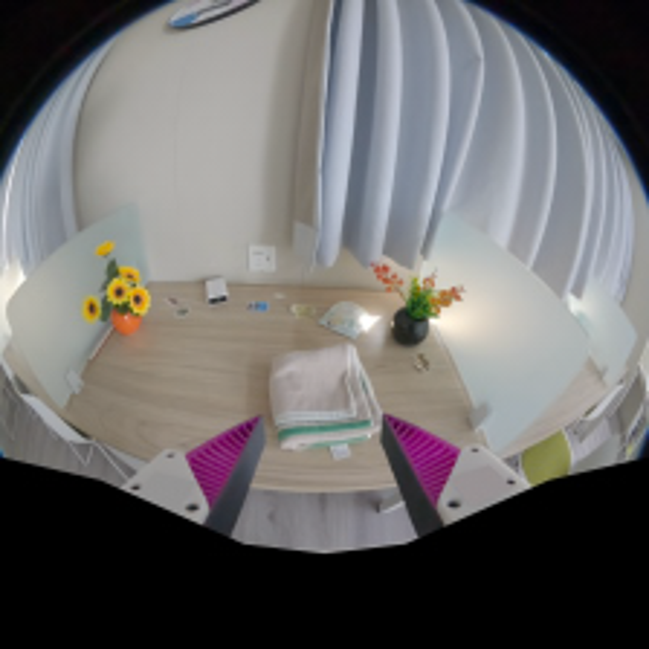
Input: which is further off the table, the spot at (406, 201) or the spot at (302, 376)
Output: The spot at (406, 201)
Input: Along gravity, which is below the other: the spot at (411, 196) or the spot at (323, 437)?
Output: The spot at (323, 437)
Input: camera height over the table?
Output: Around 0.435 metres
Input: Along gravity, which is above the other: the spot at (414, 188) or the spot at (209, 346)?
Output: The spot at (414, 188)
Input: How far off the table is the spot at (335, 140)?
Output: Around 0.461 metres
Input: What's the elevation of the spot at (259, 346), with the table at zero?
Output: Around 0.000 metres
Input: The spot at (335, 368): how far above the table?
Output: Around 0.058 metres
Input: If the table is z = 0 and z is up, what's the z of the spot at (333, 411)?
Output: Around 0.045 metres
